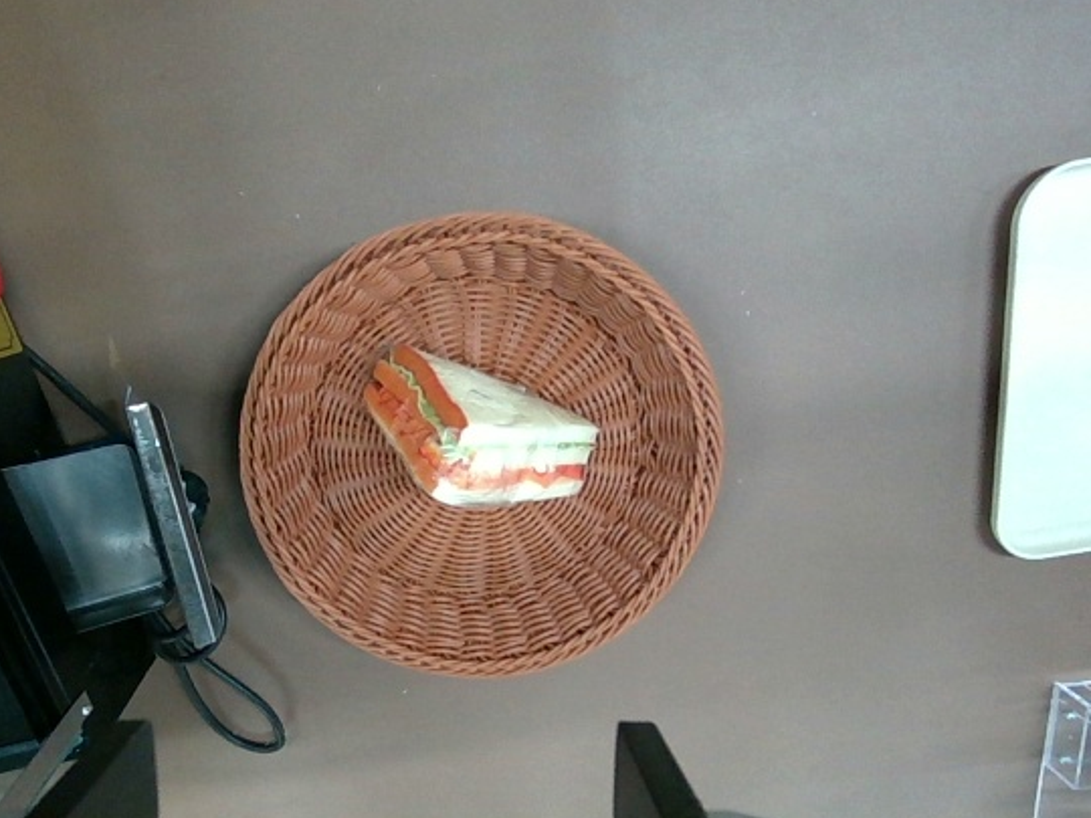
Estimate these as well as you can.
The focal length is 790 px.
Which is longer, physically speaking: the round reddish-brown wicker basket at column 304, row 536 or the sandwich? The round reddish-brown wicker basket.
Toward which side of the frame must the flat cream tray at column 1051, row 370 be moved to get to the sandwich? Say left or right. Left.
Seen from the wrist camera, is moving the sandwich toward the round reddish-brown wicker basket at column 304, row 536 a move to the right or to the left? Left.
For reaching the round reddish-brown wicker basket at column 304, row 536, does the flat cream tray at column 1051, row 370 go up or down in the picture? Down.
